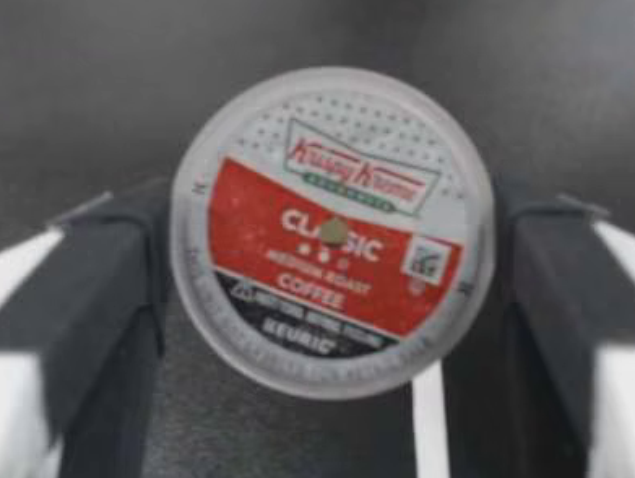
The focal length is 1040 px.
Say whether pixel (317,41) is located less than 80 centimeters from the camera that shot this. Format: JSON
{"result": true}

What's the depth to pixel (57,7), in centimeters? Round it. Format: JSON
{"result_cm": 46}

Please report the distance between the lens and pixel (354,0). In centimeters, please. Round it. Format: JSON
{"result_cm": 45}

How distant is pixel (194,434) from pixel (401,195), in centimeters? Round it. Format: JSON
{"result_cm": 23}

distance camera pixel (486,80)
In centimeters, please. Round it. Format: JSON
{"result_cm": 41}

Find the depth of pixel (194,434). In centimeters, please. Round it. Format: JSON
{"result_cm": 33}

